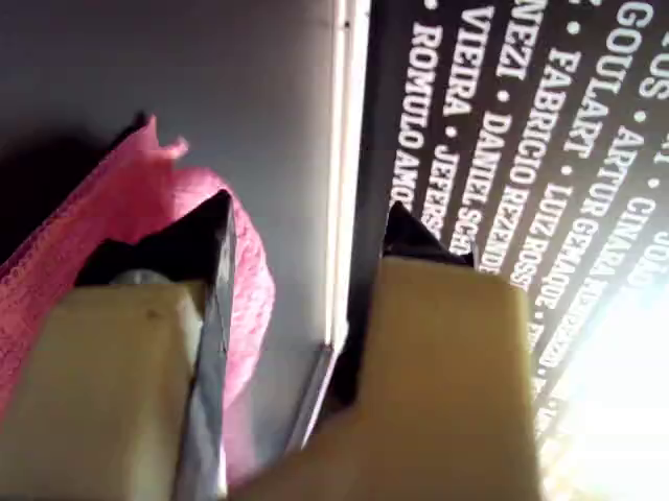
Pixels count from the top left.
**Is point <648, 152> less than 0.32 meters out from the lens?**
nope

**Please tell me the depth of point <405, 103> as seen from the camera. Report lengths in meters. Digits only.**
0.612

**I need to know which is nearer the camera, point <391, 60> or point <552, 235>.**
point <391, 60>

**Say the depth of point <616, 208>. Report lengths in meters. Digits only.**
0.615

